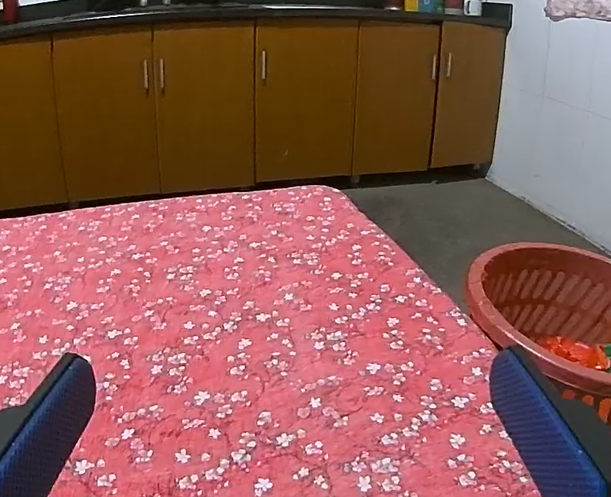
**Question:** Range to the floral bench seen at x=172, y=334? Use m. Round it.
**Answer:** 0.37

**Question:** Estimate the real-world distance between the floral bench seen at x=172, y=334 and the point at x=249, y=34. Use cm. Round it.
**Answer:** 151

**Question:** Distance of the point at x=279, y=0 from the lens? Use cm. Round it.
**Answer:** 205

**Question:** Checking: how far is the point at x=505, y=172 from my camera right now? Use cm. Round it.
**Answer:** 211

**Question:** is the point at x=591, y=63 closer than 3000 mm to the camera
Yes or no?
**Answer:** Yes

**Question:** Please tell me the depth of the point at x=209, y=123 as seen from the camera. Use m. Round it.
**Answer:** 1.73

